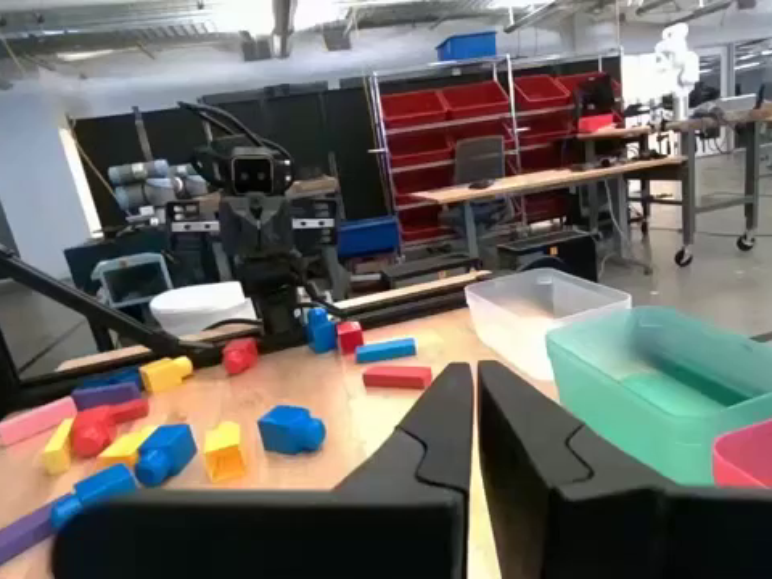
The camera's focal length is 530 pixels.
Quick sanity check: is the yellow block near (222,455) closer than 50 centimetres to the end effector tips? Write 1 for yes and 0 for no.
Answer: 1
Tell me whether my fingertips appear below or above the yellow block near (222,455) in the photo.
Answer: above
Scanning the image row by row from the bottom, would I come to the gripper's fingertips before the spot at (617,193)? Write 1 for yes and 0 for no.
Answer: 1
